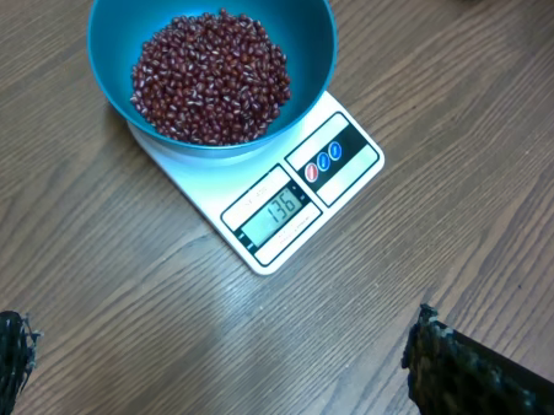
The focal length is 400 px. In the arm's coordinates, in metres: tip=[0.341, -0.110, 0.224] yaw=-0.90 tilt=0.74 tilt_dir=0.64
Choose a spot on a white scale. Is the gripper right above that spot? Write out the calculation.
White scale: at (268, 193)
Where the gripper would land: (210, 318)
Offset right in the picture ≈ 0.044 m
Offset up in the picture ≈ 0.098 m
Picture right, in the arm's axes = (cos(yaw), sin(yaw)) = (cos(-0.90), sin(-0.90)) = (0.622, -0.783)
Picture up, in the arm's axes = (-sin(yaw), cos(yaw)) = (0.783, 0.622)
Move = offset right · picture right + offset up · picture up = 0.044 · (0.622, -0.783) + 0.098 · (0.783, 0.622) = (0.104, 0.027) m
Target = tip + move = (0.341, -0.110) + (0.104, 0.027) = (0.445, -0.083) m
Length of the move = √(0.104² + 0.027²) = 0.107 m
Lined up (within 0.02 m)? 0.107 ≥ 0.02, so no
